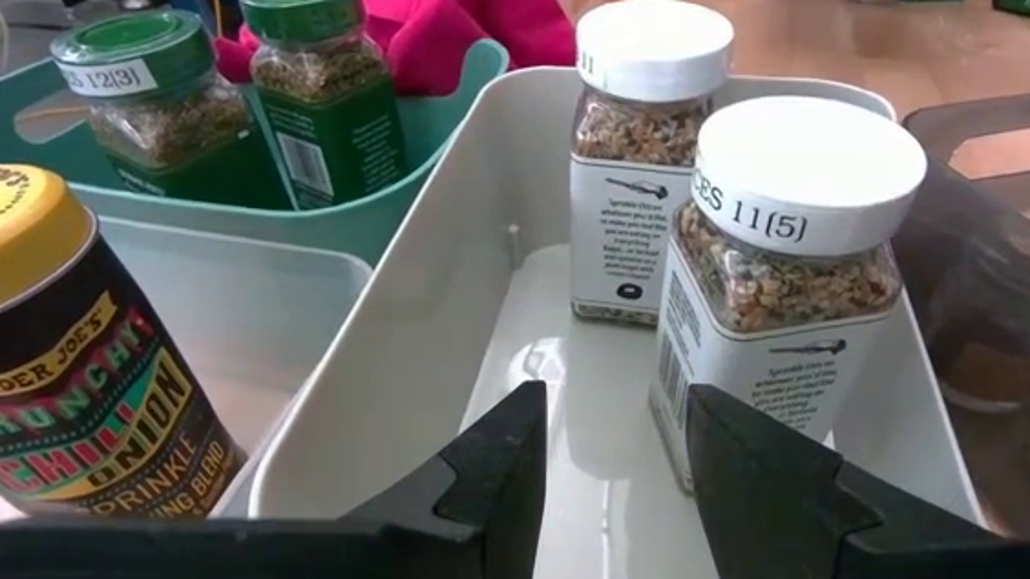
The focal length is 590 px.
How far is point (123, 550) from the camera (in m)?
0.035
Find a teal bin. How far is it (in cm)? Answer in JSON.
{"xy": [353, 227], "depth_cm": 17.3}
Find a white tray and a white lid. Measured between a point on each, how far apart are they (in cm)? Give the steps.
White tray: at (459, 329), depth ≈ 20.6 cm
White lid: at (654, 41), depth ≈ 16.8 cm
Gap in the image plane ≈ 10.3 cm
Depth gap = 20.6 - 16.8 = 3.8 cm
Distance = √(gap in the image plane² + depth gap²) = √(10.3² + 3.8²) = 11.0 cm
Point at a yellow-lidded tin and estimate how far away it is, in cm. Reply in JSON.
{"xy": [90, 431], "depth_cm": 13.6}
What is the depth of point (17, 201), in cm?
11.6
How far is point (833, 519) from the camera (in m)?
0.060
